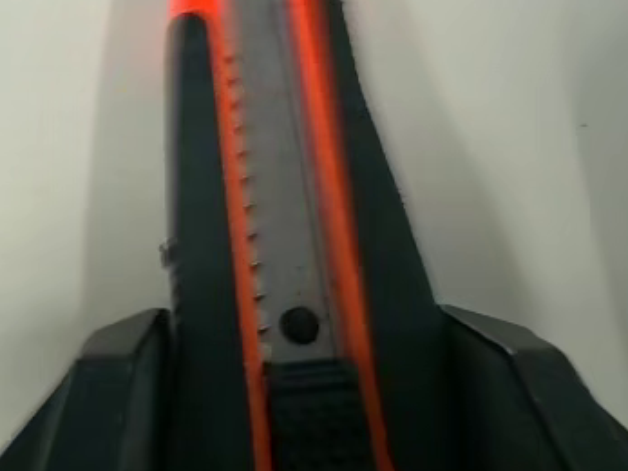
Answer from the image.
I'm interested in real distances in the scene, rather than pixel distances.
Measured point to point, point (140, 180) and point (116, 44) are 0.026 meters apart.
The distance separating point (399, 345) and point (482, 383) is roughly 0.013 meters.
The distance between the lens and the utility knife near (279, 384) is 0.084 meters.
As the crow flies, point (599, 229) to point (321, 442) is 0.059 meters.
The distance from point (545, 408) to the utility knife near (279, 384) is 0.030 meters.
